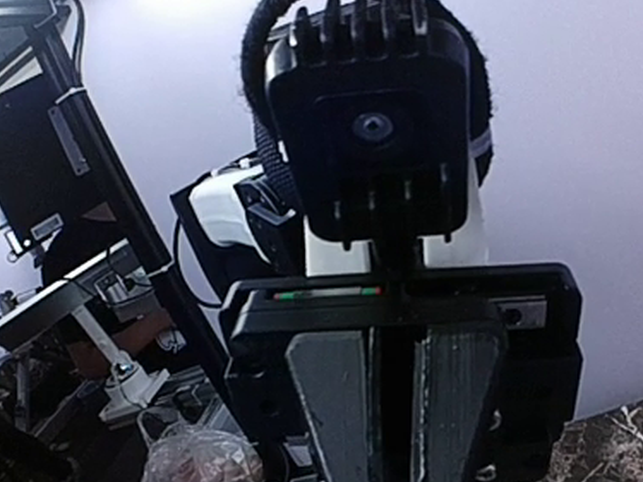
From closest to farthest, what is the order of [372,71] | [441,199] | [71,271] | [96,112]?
[372,71] < [441,199] < [96,112] < [71,271]

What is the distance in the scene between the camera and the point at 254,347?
15.4 centimetres

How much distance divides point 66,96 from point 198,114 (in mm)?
179

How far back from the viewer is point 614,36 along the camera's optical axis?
0.53 metres

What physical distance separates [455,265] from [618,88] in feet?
1.60

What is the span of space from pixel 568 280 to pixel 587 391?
0.60m

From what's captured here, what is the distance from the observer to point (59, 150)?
0.83 m

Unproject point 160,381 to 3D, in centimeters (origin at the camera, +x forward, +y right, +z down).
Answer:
(137.2, -39.8, 33.4)

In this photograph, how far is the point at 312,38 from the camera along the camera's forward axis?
97 mm

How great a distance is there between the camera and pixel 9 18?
0.58 metres

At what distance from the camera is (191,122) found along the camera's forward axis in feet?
2.20

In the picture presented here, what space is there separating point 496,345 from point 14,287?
408.9 centimetres

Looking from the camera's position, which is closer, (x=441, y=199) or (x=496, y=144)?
(x=441, y=199)

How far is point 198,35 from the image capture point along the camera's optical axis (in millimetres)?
634

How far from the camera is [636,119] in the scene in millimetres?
554

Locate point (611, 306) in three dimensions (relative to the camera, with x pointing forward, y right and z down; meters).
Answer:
(0.629, 0.340, 0.073)

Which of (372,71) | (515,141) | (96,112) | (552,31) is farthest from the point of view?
(96,112)

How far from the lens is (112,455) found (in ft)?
9.94

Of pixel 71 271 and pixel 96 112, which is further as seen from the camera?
pixel 71 271

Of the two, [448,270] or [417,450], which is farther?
[448,270]

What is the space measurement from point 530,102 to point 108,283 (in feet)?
2.34

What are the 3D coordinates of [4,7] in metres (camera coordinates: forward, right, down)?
(0.557, -0.354, -0.261)

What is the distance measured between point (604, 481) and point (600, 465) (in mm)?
25
